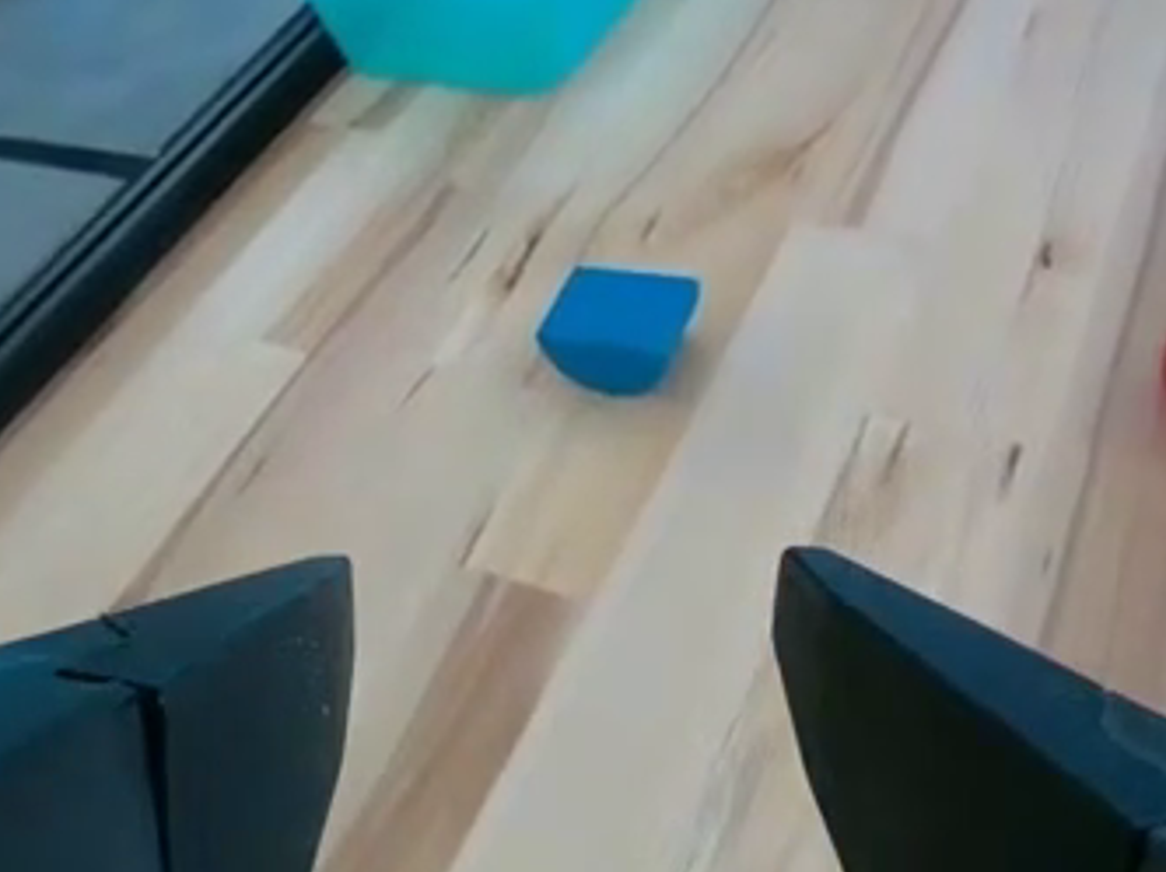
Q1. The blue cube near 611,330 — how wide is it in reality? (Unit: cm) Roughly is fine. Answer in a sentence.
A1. Measured across, the blue cube near 611,330 comes to 4 cm.

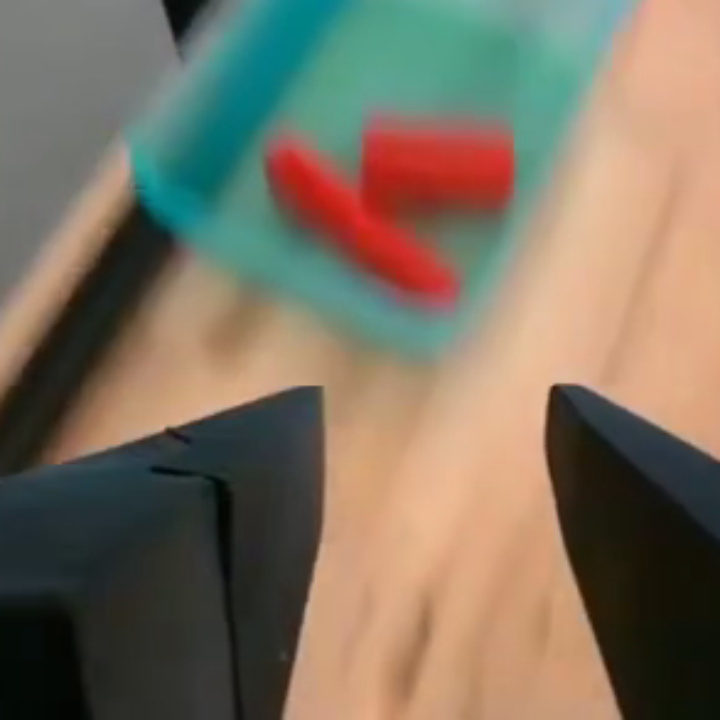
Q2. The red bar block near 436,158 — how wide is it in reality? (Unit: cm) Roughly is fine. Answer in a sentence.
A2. Measured across, the red bar block near 436,158 comes to 4 cm.

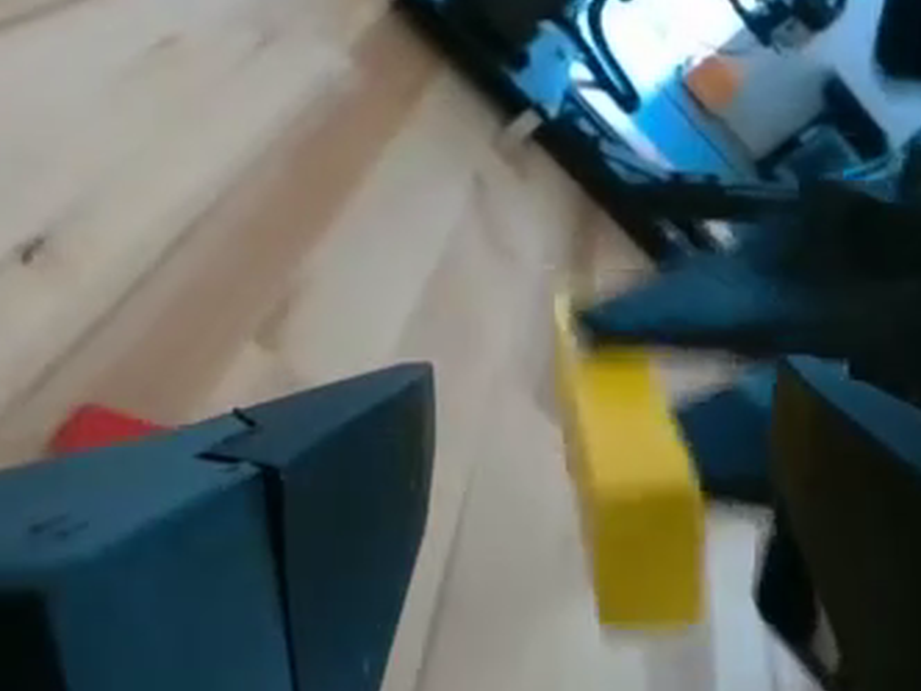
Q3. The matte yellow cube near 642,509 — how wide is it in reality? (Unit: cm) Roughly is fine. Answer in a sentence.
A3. Measured across, the matte yellow cube near 642,509 comes to 2 cm.

